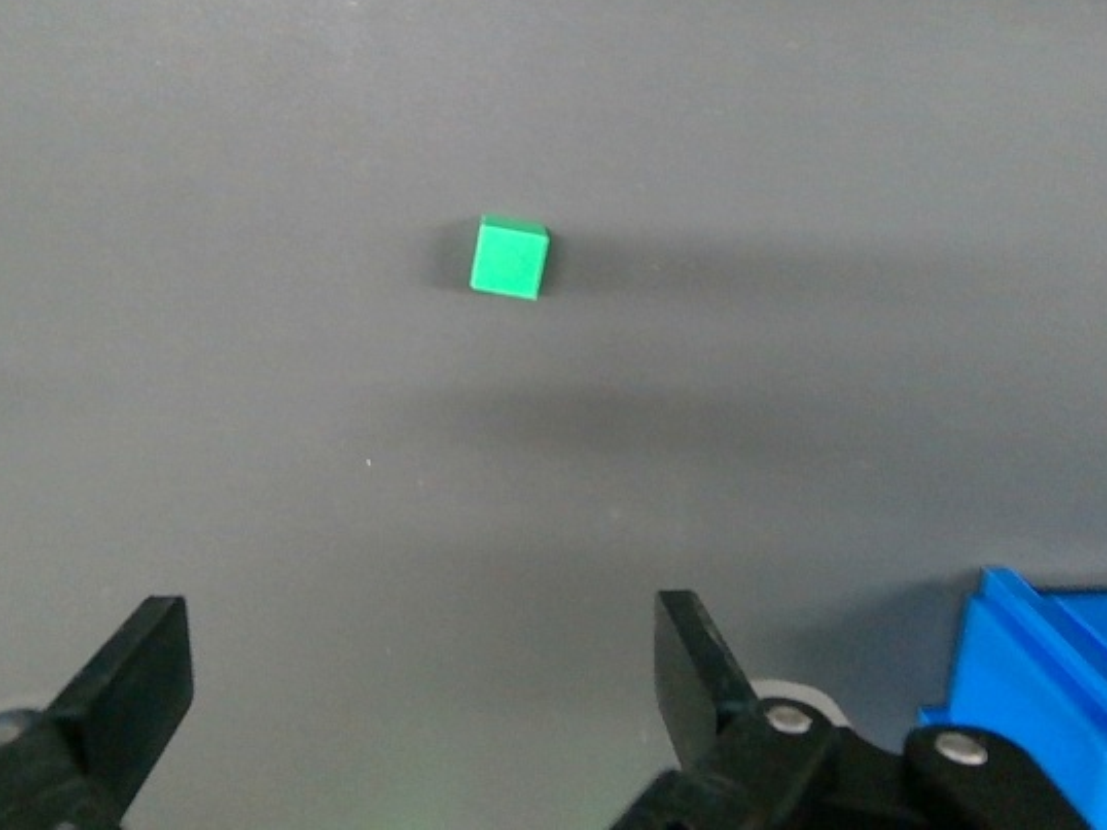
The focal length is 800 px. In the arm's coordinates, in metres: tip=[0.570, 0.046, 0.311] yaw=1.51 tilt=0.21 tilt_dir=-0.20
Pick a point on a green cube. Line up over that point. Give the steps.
Green cube: pixel (513, 244)
Spot straight below the gripper: (472, 296)
Offset right in the picture ≈ 0.024 m
Offset up in the picture ≈ 0.036 m
Picture right, in the arm's axes = (cos(yaw), sin(yaw)) = (cos(1.51), sin(1.51)) = (0.061, 0.998)
Picture up, in the arm's axes = (-sin(yaw), cos(yaw)) = (-0.998, 0.061)
Move = offset right * picture right + offset up * picture up = 0.024 * (0.061, 0.998) + 0.036 * (-0.998, 0.061) = (-0.034, 0.026) m
New position = tip + move = (0.570, 0.046) + (-0.034, 0.026) = (0.536, 0.072) m
Length of the move = sqrt((-0.034)^2 + 0.026^2) = 0.043 m
Lined up already (within 0.02 m)? 0.043 >= 0.02, so no
